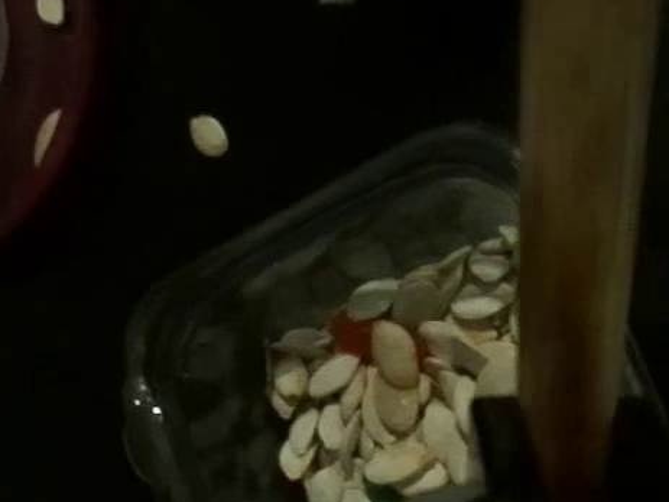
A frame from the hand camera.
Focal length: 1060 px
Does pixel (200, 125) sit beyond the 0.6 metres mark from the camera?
no
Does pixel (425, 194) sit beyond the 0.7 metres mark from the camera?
no
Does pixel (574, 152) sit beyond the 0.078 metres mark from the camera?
yes
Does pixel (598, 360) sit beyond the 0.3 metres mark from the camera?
no
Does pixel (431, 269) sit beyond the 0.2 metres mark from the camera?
yes
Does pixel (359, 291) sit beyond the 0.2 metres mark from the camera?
yes
